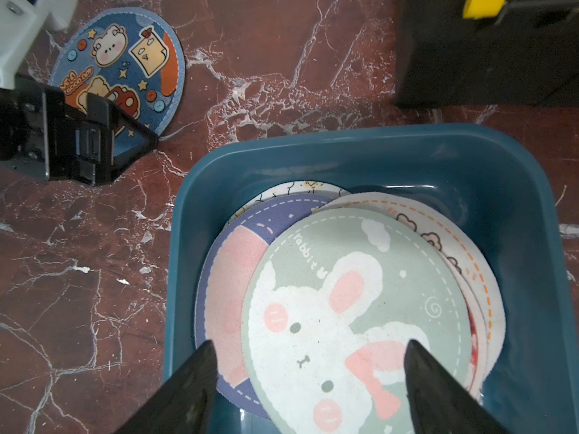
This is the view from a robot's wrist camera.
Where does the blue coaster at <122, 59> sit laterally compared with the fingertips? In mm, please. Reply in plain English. My estimate is 222 millimeters to the left.
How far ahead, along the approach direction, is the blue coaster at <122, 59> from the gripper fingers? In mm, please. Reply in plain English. Roughly 269 millimeters ahead of the tips.
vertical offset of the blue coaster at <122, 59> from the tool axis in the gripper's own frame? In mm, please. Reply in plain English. Move 111 millimeters up.
